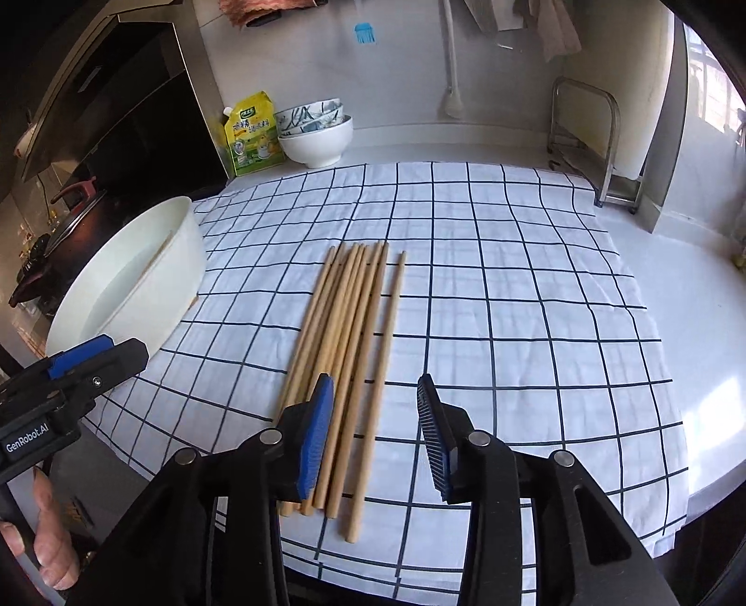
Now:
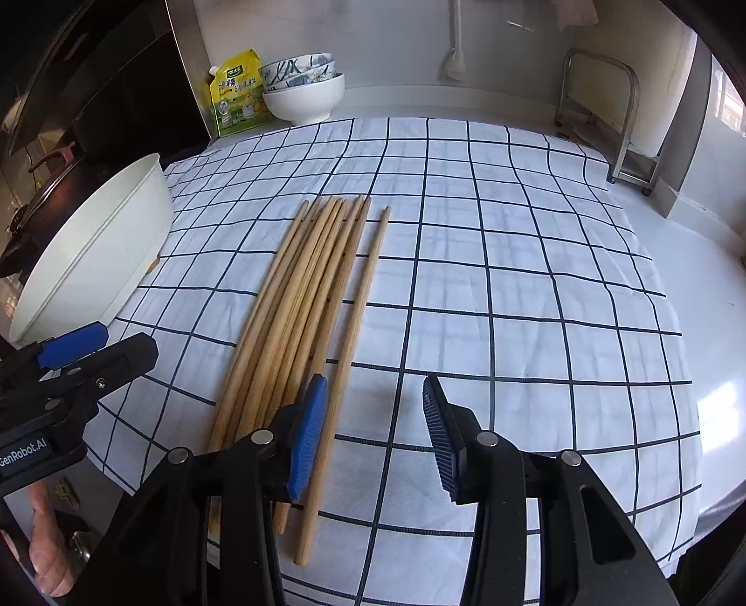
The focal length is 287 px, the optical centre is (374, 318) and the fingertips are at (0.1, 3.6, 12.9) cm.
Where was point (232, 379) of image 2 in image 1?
[287, 400]
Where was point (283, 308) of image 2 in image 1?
[326, 341]
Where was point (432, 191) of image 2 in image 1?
[440, 235]
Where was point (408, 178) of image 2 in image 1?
[418, 223]
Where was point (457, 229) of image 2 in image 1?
[462, 268]
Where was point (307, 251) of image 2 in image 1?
[340, 292]
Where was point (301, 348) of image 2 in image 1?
[344, 373]
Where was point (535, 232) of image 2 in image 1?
[528, 265]
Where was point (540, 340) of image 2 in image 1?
[532, 356]
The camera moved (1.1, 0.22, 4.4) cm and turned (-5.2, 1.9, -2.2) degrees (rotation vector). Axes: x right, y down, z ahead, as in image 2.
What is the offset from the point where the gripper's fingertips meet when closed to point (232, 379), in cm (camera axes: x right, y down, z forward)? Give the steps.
In image 1: (287, 400)
Lens distortion: too large to triangulate
Estimated depth ~ 14.0 cm
Right of the camera ~ -7.7 cm
Down from the camera ~ 3.4 cm
From the fingertips = (right, down, depth) - fingertips = (-7.7, 3.4, 14.0) - (0.1, 3.6, 12.9) = (-7.8, -0.2, 1.1) cm
If I closed now, would that point be between the fingertips? no
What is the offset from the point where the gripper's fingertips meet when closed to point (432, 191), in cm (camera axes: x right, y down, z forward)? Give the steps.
In image 1: (440, 235)
Lens distortion: too large to triangulate
Estimated depth ~ 22.9 cm
Right of the camera ~ 5.1 cm
Down from the camera ~ -11.0 cm
From the fingertips = (right, down, depth) - fingertips = (5.1, -11.0, 22.9) - (0.1, 3.6, 12.9) = (5.0, -14.6, 10.0) cm
If I closed now, would that point be between the fingertips? no
